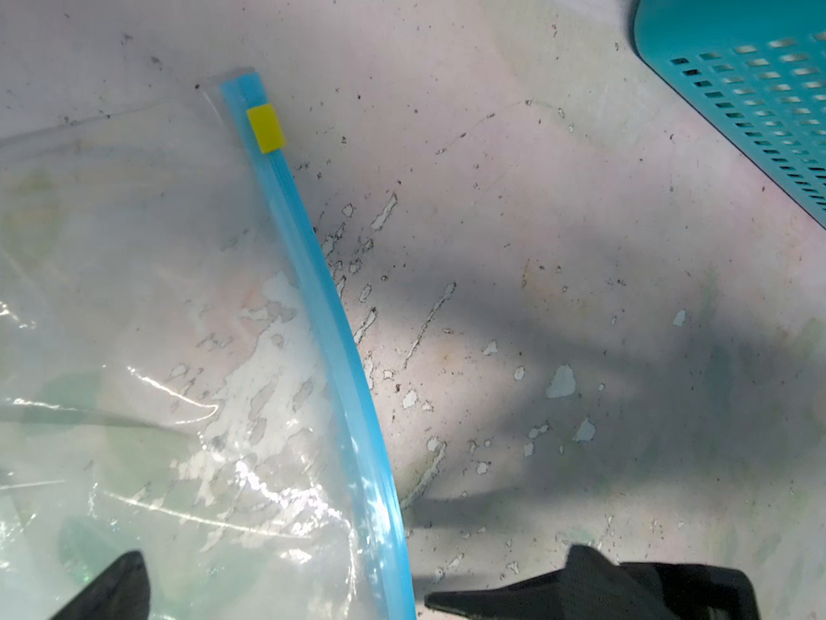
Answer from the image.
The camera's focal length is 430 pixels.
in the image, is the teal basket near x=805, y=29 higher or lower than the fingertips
Higher
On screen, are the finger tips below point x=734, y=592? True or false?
False
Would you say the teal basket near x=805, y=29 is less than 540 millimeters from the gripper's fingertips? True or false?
True
